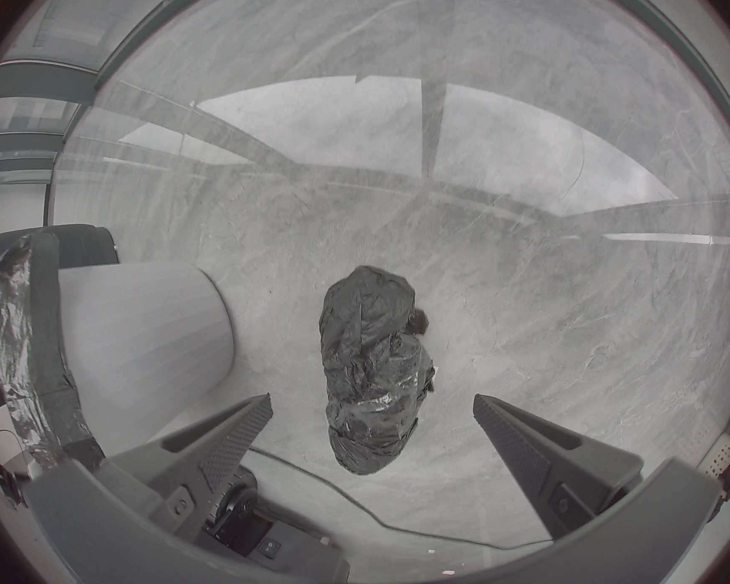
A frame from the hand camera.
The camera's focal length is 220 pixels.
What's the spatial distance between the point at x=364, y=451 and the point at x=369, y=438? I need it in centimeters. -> roughly 1.5 centimeters
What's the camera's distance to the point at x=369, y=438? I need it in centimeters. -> roughly 13.6 centimeters
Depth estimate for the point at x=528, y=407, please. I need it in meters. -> roughly 0.177 meters
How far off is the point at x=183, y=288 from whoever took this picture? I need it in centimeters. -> roughly 19.0 centimeters
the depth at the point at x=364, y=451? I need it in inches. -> roughly 5.5 inches
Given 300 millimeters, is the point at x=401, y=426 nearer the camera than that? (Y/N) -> Y
